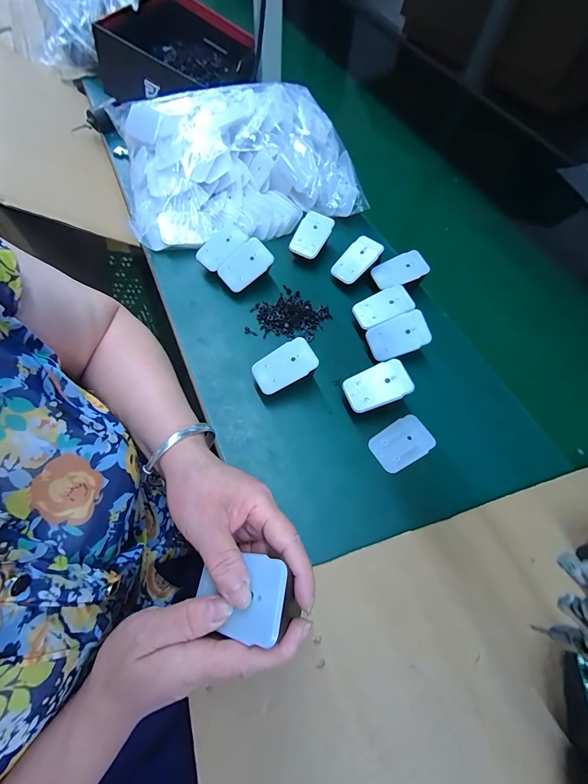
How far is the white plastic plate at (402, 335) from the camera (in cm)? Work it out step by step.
Edge pixels: (369, 349), (427, 324)
Actual size: about 7.6 cm
Size in pixels = sqrt((427 - 369)^2 + (349 - 324)^2) = 63 px
Focal length: about 320 px
Distance from the camera = focal length * actual size / size in pixels = 320 * 7.6 / 63 = 38.6 cm
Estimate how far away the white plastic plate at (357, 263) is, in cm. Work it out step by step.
Edge pixels: (374, 240), (339, 281)
Actual size: about 7.5 cm
Size in pixels = sqrt((374 - 339)^2 + (281 - 240)^2) = 54 px
Distance from the camera = focal length * actual size / size in pixels = 320 * 7.5 / 54 = 44.4 cm
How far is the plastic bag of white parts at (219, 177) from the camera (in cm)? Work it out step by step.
Edge pixels: (129, 180), (347, 150)
Actual size: about 34.4 cm
Size in pixels = sqrt((347 - 129)^2 + (180 - 150)^2) = 220 px
Distance from the camera = focal length * actual size / size in pixels = 320 * 34.4 / 220 = 50.0 cm
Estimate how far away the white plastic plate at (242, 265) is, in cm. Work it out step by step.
Edge pixels: (224, 283), (266, 248)
Actual size: about 7.4 cm
Size in pixels = sqrt((266 - 224)^2 + (283 - 248)^2) = 55 px
Distance from the camera = focal length * actual size / size in pixels = 320 * 7.4 / 55 = 43.1 cm
